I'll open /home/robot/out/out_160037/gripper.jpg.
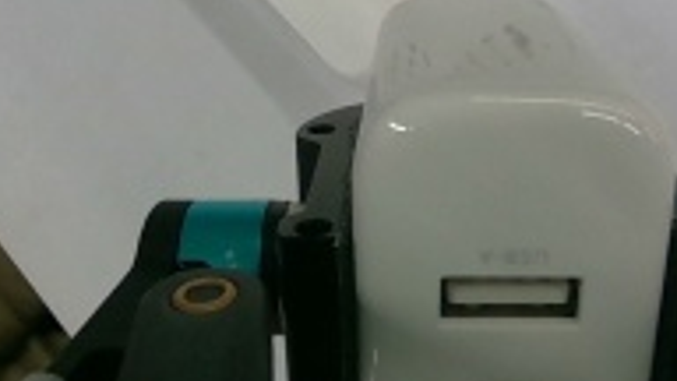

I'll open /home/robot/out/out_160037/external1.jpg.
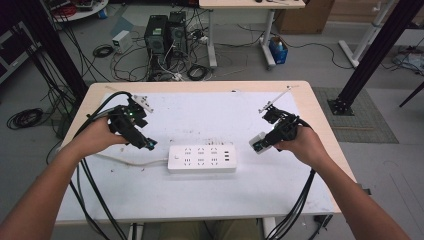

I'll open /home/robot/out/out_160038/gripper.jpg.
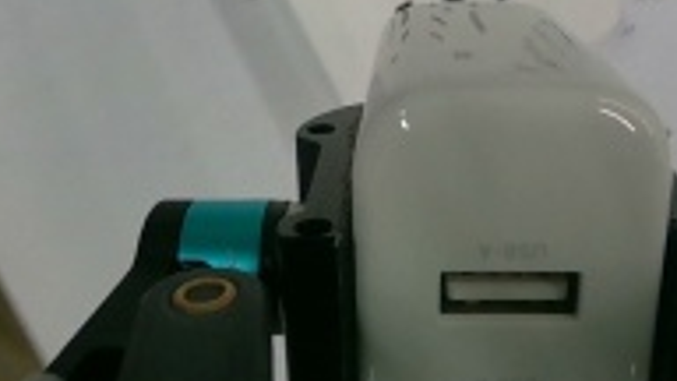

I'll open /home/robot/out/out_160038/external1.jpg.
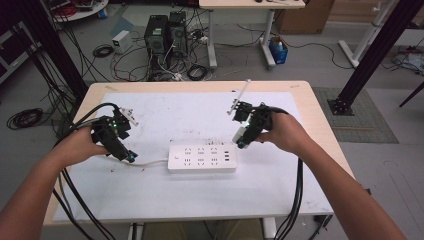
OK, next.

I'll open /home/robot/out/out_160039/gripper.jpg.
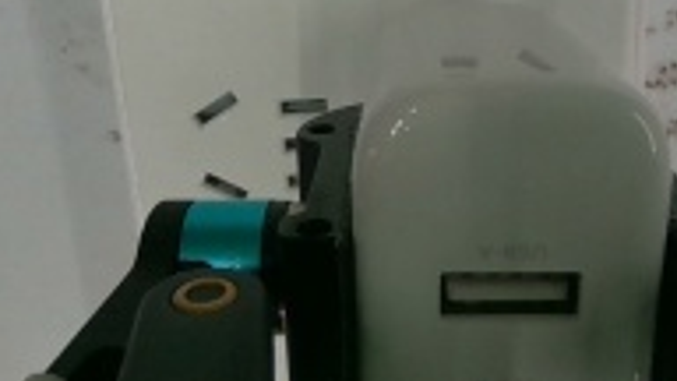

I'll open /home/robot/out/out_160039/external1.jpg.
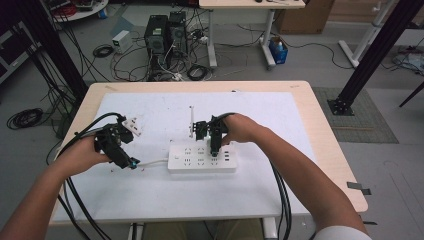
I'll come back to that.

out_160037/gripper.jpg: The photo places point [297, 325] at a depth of 8.1 cm.
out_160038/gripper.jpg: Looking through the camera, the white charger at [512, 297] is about 7.7 cm away.
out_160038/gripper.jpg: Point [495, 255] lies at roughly 7.4 cm from the camera.
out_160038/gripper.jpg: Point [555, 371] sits 7.9 cm from the camera.
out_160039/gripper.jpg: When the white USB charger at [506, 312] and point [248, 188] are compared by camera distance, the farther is point [248, 188].
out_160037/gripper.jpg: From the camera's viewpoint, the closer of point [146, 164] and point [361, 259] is point [361, 259].
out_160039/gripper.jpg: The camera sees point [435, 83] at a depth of 6.9 cm.
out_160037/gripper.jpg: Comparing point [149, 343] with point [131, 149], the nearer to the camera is point [149, 343].
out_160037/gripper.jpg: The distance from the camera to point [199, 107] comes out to 25.8 cm.
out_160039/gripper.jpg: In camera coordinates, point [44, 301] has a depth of 17.2 cm.
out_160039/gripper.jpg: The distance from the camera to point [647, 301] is 7.6 cm.
